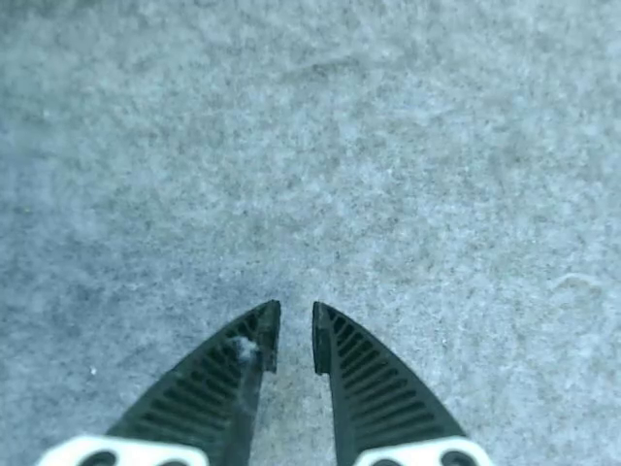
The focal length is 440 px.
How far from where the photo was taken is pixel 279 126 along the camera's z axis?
16.5 cm

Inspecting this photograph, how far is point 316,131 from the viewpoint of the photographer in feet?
0.544

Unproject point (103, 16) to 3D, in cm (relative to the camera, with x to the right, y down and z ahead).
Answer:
(-7.8, -7.8, 15.7)

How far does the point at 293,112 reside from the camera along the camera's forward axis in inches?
6.56

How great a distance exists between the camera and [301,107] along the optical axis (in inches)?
6.60

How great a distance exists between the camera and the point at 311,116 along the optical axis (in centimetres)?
16.7

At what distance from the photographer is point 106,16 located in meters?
0.158

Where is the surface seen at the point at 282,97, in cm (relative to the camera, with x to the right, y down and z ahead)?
(-1.5, -5.2, 16.7)

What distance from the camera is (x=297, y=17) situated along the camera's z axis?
0.563ft

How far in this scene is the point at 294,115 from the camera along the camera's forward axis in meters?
0.166

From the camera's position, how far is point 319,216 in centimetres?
16.0
